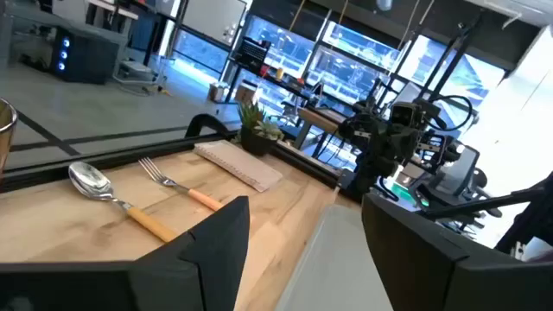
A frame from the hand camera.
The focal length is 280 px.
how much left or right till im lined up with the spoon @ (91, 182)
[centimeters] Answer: 24.5 cm to the left
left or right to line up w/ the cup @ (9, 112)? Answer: left
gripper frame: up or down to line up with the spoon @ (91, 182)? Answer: down
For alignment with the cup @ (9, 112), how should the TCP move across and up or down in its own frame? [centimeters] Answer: 15.6 cm to the left; 2.8 cm up
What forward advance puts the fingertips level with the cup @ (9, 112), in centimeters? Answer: ~5.2 cm
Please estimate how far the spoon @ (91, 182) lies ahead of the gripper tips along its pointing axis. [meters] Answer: ~0.216 m
